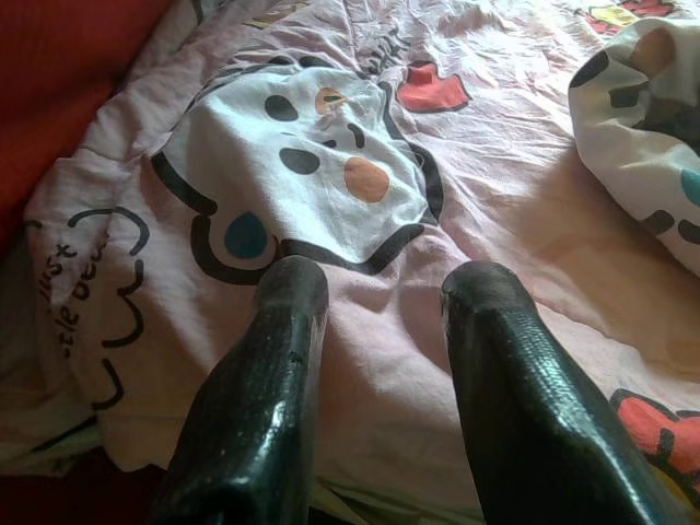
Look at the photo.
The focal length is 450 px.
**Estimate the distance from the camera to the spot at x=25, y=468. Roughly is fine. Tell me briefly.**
The depth is 33 cm.

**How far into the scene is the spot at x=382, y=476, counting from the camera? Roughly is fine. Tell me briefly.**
About 21 cm.

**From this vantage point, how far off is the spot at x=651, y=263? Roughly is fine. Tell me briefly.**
Estimated at 22 cm.

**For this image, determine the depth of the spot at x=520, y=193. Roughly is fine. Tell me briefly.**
25 cm, roughly.

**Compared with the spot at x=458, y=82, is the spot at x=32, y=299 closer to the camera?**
yep

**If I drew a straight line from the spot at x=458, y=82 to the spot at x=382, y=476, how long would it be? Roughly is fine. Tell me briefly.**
My estimate is 28 cm.

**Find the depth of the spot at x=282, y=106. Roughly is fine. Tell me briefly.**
Maybe 27 cm.

